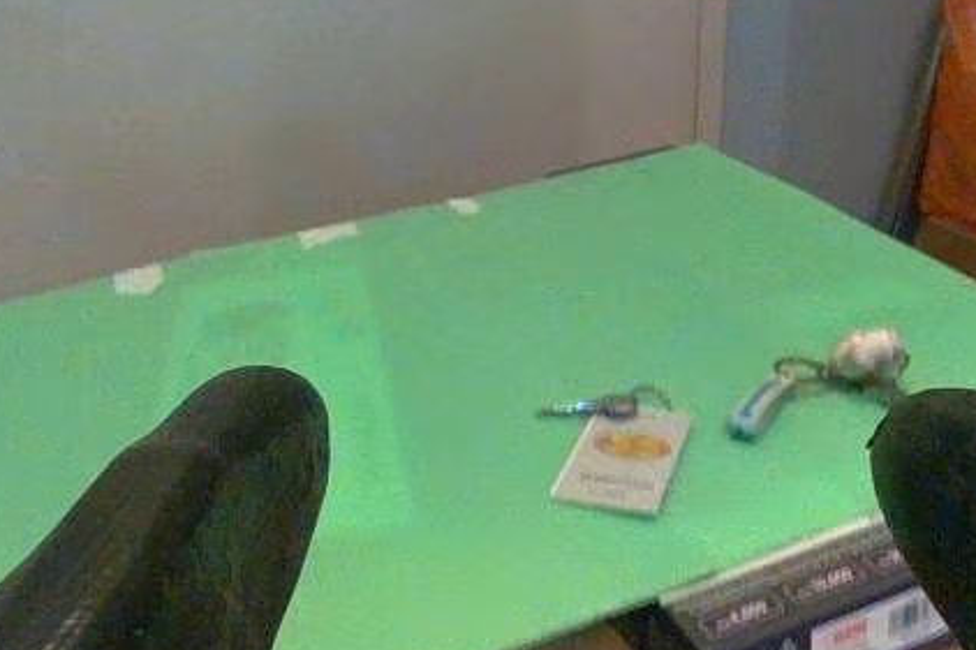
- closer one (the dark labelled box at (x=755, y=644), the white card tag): The dark labelled box
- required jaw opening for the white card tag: 2 inches
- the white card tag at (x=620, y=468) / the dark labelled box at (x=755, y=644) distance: 5 inches
